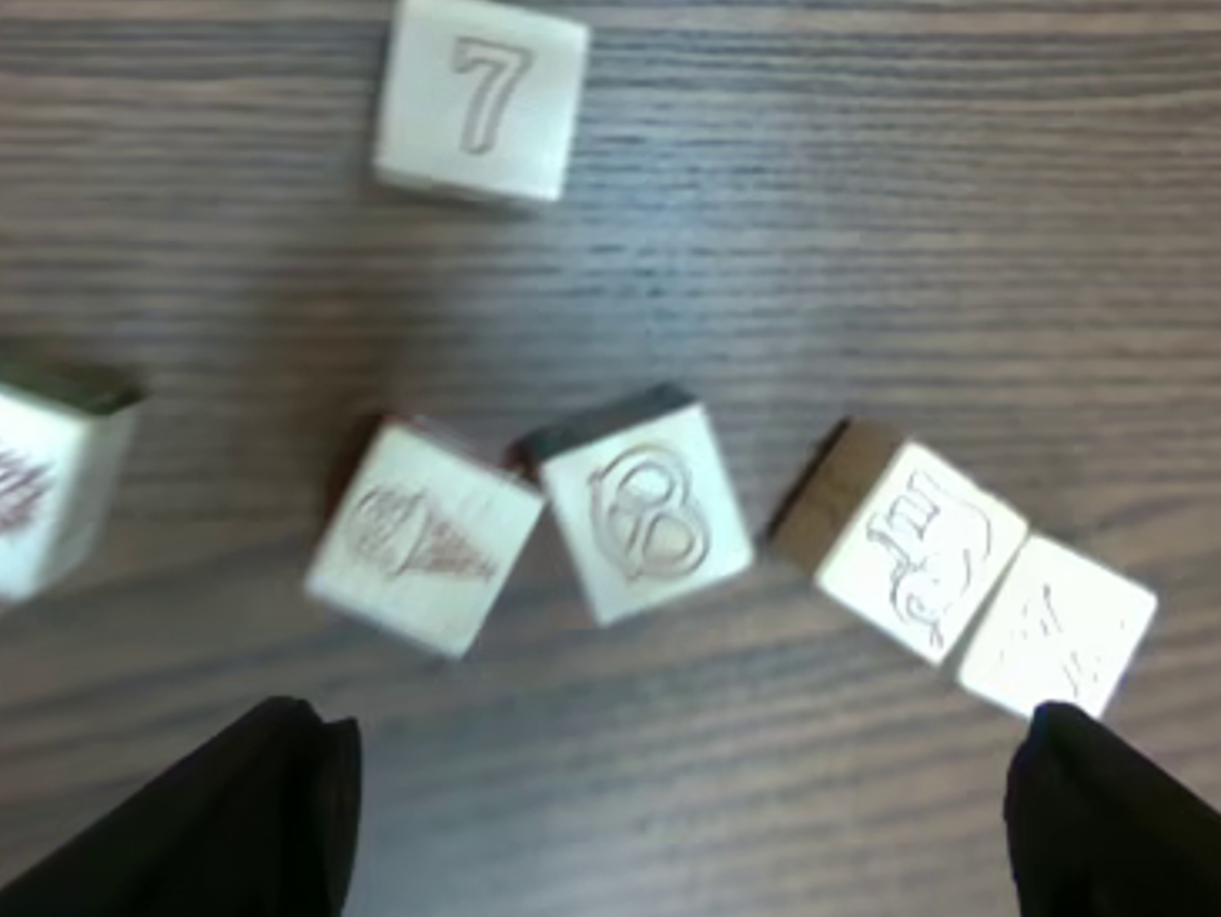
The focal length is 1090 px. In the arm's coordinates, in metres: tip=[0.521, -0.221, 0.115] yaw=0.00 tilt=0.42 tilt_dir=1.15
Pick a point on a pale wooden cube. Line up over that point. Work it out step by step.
Pale wooden cube: at (486, 68)
Going straight down, the gripper lands at: (546, 540)
Offset right in the image ≈ -0.010 m
Offset up in the image ≈ 0.077 m
Image right, in the arm's axes = (cos(yaw), sin(yaw)) = (cos(0.00), sin(0.00)) = (1.000, 0.000)
Image up, in the arm's axes = (-sin(yaw), cos(yaw)) = (0.000, 1.000)
Move = offset right · image right + offset up · image up = -0.010 · (1.000, 0.000) + 0.077 · (0.000, 1.000) = (-0.010, 0.077) m
Target = tip + move = (0.521, -0.221) + (-0.010, 0.077) = (0.511, -0.144) m
Length of the move = √((-0.010)² + 0.077²) = 0.078 m
Lined up before moving (within 0.02 m)? 0.078 ≥ 0.02, so no
